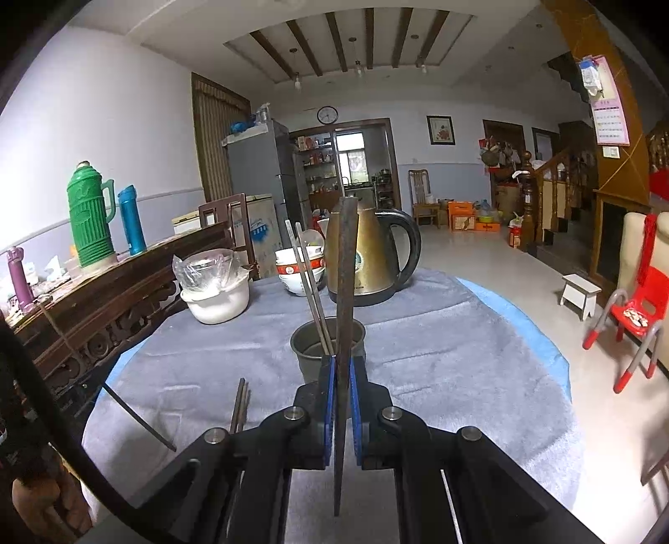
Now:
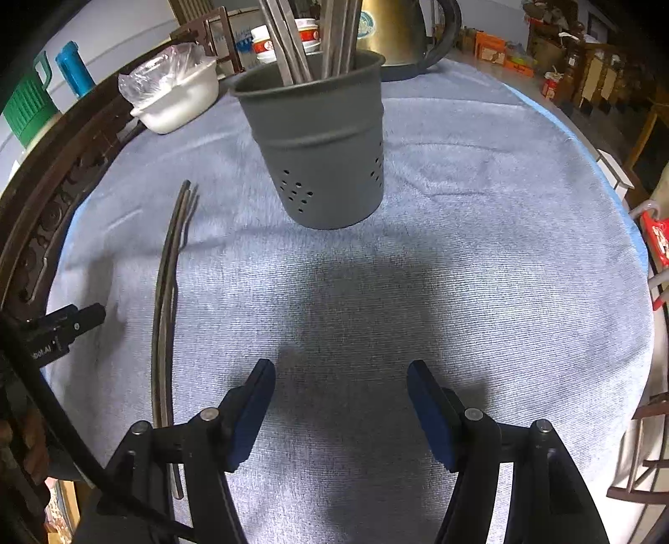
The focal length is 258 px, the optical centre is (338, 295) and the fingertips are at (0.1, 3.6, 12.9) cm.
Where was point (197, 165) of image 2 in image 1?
[243, 366]
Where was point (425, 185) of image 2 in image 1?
[394, 389]
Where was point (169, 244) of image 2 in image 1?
[236, 418]
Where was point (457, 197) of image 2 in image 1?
[413, 393]
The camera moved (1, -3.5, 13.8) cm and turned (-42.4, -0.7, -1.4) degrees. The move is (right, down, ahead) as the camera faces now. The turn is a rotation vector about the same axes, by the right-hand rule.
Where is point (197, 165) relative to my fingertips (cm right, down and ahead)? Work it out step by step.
Match in image 1: (243, 366)
Lens distortion: too large to triangulate
Estimated depth ≈ 23.6 cm
Right of the camera ≈ -16.2 cm
Down from the camera ≈ -14.9 cm
From the fingertips = (right, down, depth) - fingertips = (-16.2, -14.9, 23.6) - (0.1, 3.6, 12.9) = (-16.3, -18.5, 10.7) cm
Between the fingers? no
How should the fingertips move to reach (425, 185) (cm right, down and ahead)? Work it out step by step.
Match in image 1: (394, 389)
Lens distortion: too large to triangulate
Estimated depth ≈ 17.4 cm
Right of the camera ≈ 6.6 cm
Down from the camera ≈ -8.3 cm
From the fingertips = (right, down, depth) - fingertips = (6.6, -8.3, 17.4) - (0.1, 3.6, 12.9) = (6.5, -11.9, 4.5) cm
Between the fingers? no
